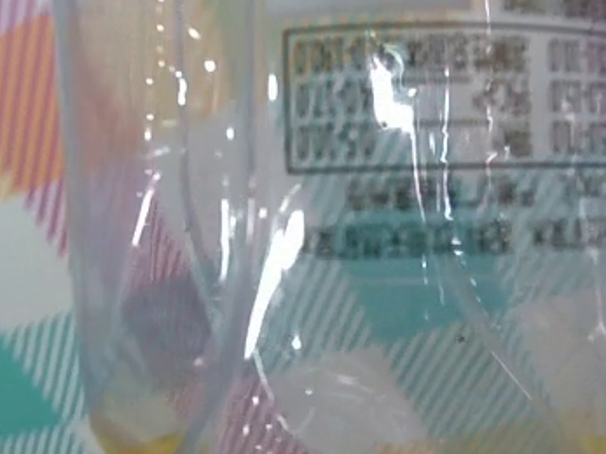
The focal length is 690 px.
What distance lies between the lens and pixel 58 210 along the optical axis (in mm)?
451

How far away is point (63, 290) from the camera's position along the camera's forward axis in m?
0.48

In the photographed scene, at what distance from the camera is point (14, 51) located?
15.93 inches

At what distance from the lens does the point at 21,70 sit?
1.342ft

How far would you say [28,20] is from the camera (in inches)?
15.48

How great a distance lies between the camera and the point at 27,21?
1.293 feet
